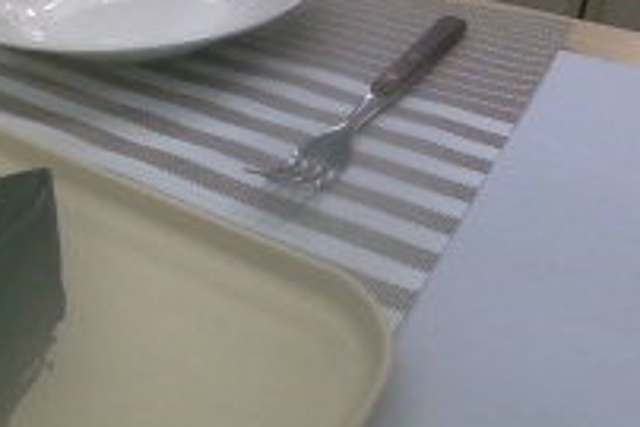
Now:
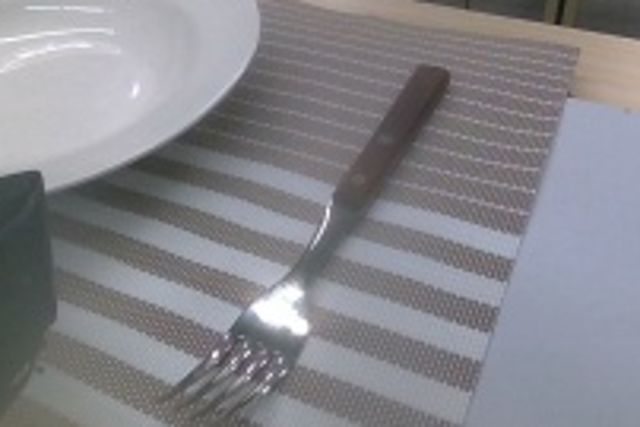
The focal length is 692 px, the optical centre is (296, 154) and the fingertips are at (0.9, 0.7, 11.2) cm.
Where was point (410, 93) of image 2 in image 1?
[434, 30]
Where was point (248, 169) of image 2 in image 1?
[303, 70]
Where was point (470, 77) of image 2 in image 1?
[482, 31]
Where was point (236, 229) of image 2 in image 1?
[293, 103]
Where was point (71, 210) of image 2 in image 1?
[163, 84]
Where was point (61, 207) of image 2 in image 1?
[155, 81]
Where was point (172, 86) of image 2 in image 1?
[247, 8]
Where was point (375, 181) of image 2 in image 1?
[404, 81]
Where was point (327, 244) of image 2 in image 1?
[365, 115]
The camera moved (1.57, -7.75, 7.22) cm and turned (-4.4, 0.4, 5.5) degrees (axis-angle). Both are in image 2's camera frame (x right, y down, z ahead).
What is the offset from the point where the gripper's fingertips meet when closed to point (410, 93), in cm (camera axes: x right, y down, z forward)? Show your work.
Same point in image 1: (434, 30)
Lens distortion: small
Corrected for the turn = (434, 30) rotated by (4.4, -0.4, -5.5) degrees = (416, -38)
Parallax in y = -38 - 93 = -131 px
Pixels from centre = -38 - 154 = -192 px
Depth = (focal length · move down - pixels from centre · move ahead) / parallax = (692 · (-7.75) - (-192) · 7.22) / (-131) = (-5363 - (-1386.24)) / (-131) = -3976.76 / (-131) = 30.4 cm
Right of the camera = (x - centre x) · depth / focal length = (410 - 296) · 30.4 / 692 = 5.0 cm
Down from the camera = (y - centre y) · depth / focal length = (93 - 154) · 30.4 / 692 = -2.7 cm
Offset = (right, down, depth) - fingertips = (5.0, -2.7, 30.4) - (0.9, 0.7, 11.2) = (4.1, -3.4, 19.2) cm
Between the fingers? no
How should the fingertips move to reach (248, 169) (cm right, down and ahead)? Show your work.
Same point in image 1: (303, 70)
Lens distortion: small
Corrected for the turn = (303, 70) rotated by (4.4, -0.4, -5.5) degrees = (287, 15)
Parallax in y = 15 - 169 = -154 px
Pixels from centre = 15 - 154 = -139 px
Depth = (focal length · move down - pixels from centre · move ahead) / parallax = (692 · (-7.75) - (-139) · 7.22) / (-154) = (-5363 - (-1003.58)) / (-154) = -4359.42 / (-154) = 28.3 cm
Right of the camera = (x - centre x) · depth / focal length = (248 - 296) · 28.3 / 692 = -2.0 cm
Down from the camera = (y - centre y) · depth / focal length = (169 - 154) · 28.3 / 692 = 0.6 cm
Offset = (right, down, depth) - fingertips = (-2.0, 0.6, 28.3) - (0.9, 0.7, 11.2) = (-2.9, -0.1, 17.1) cm
Between the fingers? no
